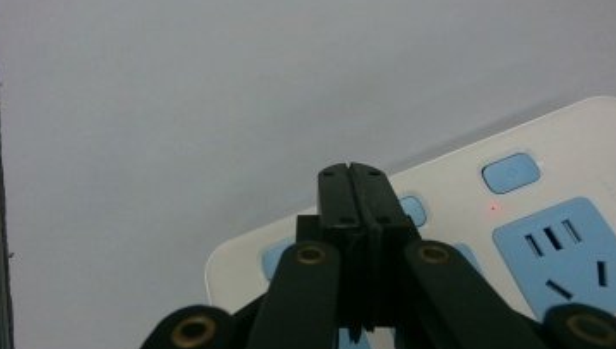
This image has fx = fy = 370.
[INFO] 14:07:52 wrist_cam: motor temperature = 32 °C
From the camera's point of view, is the point at (420, 160) or the point at (219, 90) farther away?
Answer: the point at (219, 90)
Does the point at (532, 76) appear closer to the camera than the point at (334, 202) in this picture? True or false?
Answer: false
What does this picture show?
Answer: A black robotic gripper is held over a white power strip with blue sockets and switches, lying on a plain pale grey surface.
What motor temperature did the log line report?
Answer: 32 °C
what depth is the power strip seen at (573, 186) at
Give it in inches.
Answer: 5.1 inches
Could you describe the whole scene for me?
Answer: The view looks past a black two-fingered gripper toward a pale grey surface that is mostly bare. A white unit with rounded corners, blue switches and blue socket panels runs across the lower right, with a small red light glowing on it. A dark edge is visible along the far left of the view.
So how far away from us is the blue switch seen at (511, 172) in this picture? Give it in inches.
Answer: 5.4 inches
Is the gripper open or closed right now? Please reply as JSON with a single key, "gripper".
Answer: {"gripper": "closed"}
